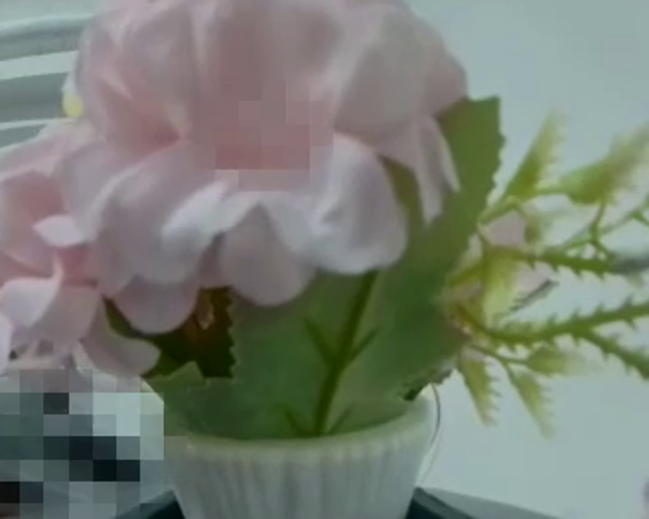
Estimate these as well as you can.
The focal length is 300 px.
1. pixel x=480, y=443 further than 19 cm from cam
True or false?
true
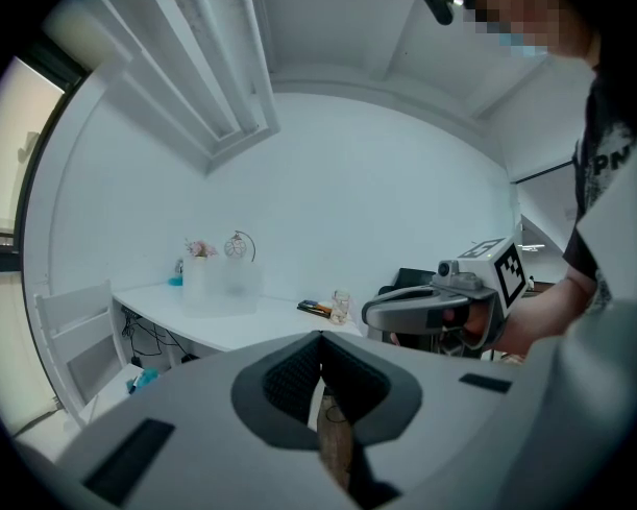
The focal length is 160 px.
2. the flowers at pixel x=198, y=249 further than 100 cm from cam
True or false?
false
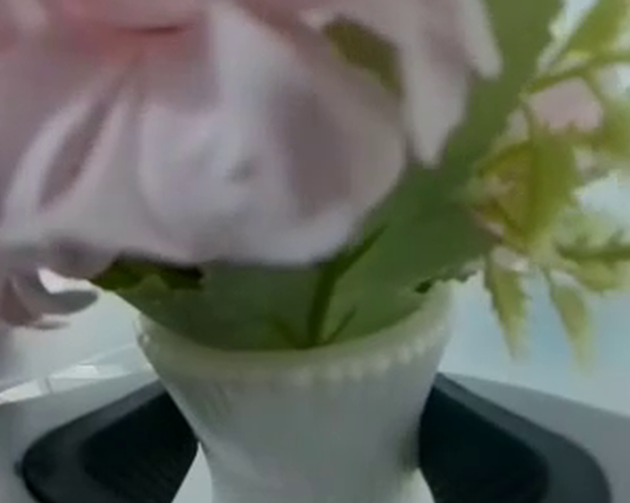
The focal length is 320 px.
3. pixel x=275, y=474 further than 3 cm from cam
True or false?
true
